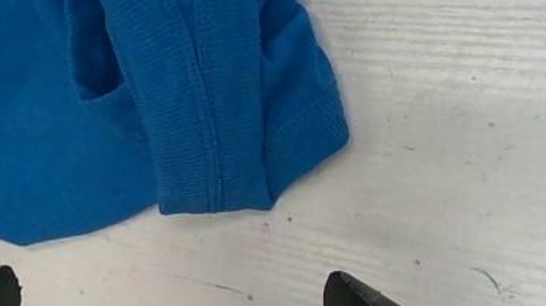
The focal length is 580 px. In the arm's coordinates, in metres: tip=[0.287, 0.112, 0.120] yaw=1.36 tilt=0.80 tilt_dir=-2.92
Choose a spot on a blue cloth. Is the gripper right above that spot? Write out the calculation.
Blue cloth: at (25, 51)
Spot straight below the gripper: (277, 219)
Offset right in the image ≈ -0.121 m
Offset up in the image ≈ 0.072 m
Image right, in the arm's axes = (cos(yaw), sin(yaw)) = (cos(1.36), sin(1.36)) = (0.209, 0.978)
Image up, in the arm's axes = (-sin(yaw), cos(yaw)) = (-0.978, 0.209)
Move = offset right * image right + offset up * image up = -0.121 * (0.209, 0.978) + 0.072 * (-0.978, 0.209) = (-0.096, -0.103) m
New position = tip + move = (0.287, 0.112) + (-0.096, -0.103) = (0.191, 0.009) m
Length of the move = sqrt((-0.096)^2 + (-0.103)^2) = 0.141 m
Lined up (within 0.02 m)? 0.141 >= 0.02, so no
